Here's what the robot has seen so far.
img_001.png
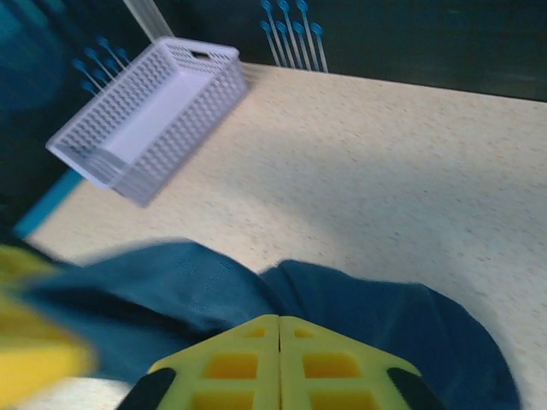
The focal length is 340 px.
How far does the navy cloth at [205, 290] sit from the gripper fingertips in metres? 0.052 m
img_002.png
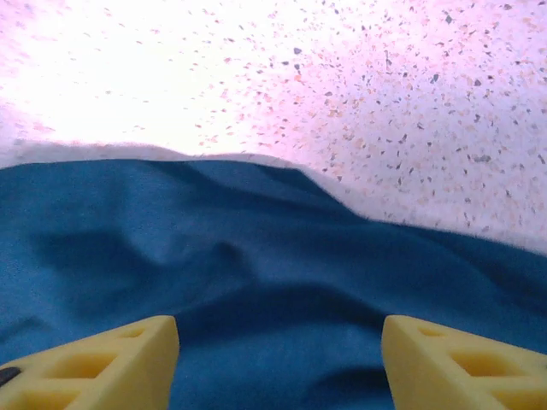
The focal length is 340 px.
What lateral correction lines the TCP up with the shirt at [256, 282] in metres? left 0.009 m
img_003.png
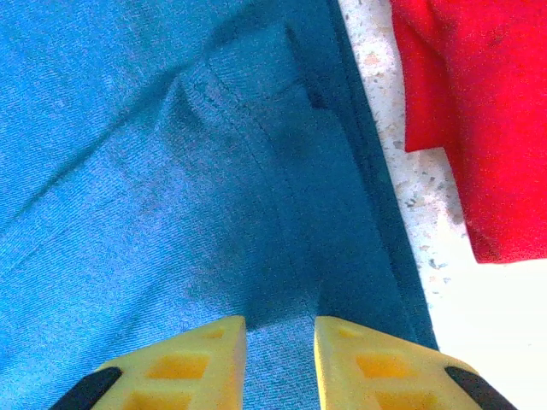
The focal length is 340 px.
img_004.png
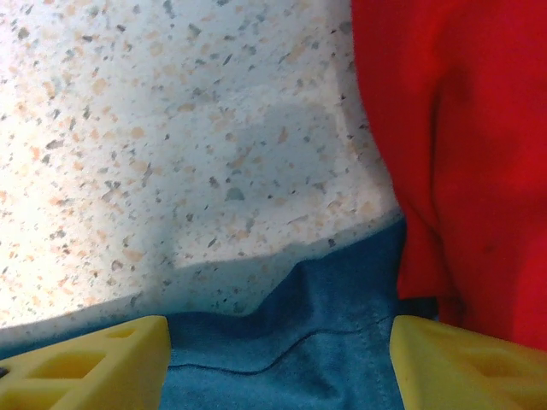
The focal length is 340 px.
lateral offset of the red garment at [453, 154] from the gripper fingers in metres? right 0.037 m
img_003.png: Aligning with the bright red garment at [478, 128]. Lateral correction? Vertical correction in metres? right 0.039 m, then up 0.057 m
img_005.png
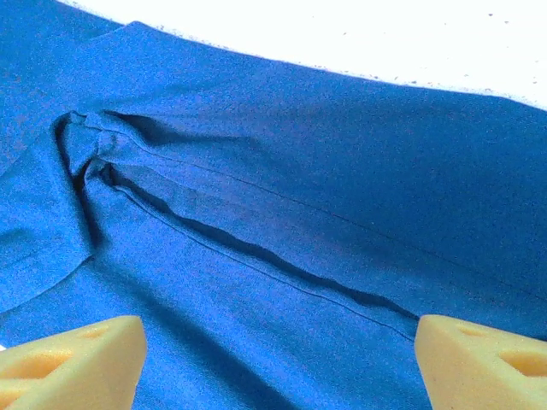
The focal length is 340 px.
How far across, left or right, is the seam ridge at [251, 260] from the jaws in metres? left 0.014 m
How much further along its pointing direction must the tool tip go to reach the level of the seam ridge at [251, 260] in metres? 0.077 m
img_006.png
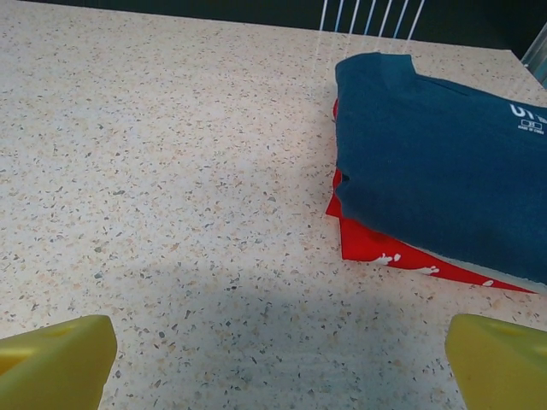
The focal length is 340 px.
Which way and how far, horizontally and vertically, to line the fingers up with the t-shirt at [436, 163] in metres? right 0.079 m, then up 0.019 m
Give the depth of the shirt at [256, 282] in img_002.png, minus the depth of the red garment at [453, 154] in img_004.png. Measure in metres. 0.074 m
